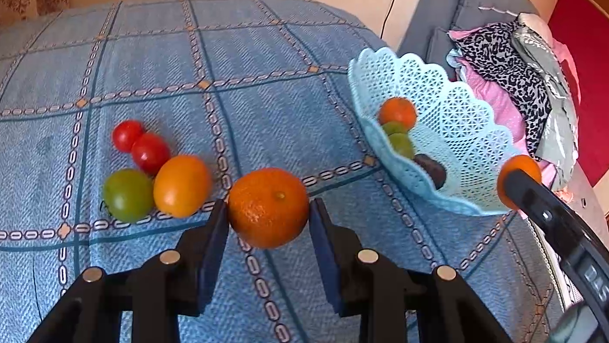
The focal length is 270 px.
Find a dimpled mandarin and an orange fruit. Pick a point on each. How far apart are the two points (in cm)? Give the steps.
Dimpled mandarin: pixel (268, 207), depth ≈ 11.4 cm
Orange fruit: pixel (182, 185), depth ≈ 15.5 cm
Offset in the image plane ≈ 5.3 cm
Depth offset = 15.5 - 11.4 = 4.1 cm
Straight-line distance = √(offset in the image plane² + depth offset²) = √(5.3² + 4.1²) = 6.7 cm
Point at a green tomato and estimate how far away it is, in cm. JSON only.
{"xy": [126, 195], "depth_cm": 14.4}
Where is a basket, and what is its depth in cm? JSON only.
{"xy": [467, 128], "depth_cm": 26.1}
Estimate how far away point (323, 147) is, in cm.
23.1
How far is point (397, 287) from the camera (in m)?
0.06
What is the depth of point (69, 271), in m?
0.12
